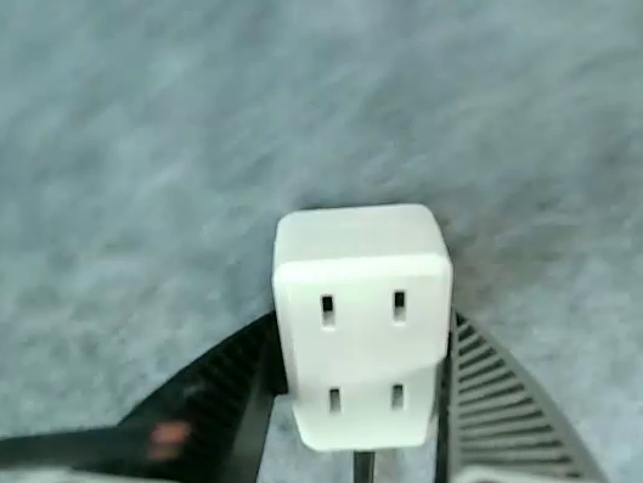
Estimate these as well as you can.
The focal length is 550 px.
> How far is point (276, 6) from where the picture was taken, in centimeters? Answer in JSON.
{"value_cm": 7.7}
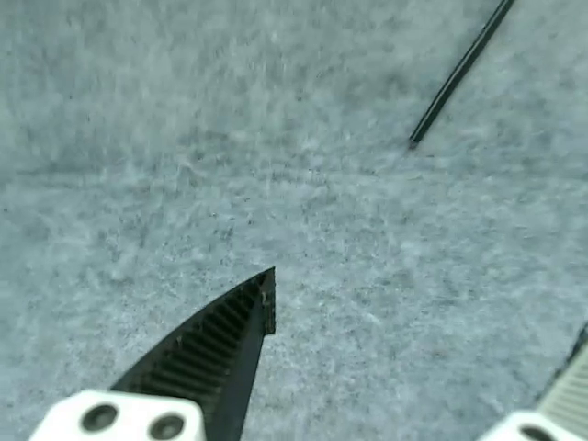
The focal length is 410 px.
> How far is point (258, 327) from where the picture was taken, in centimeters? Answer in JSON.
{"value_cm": 11.8}
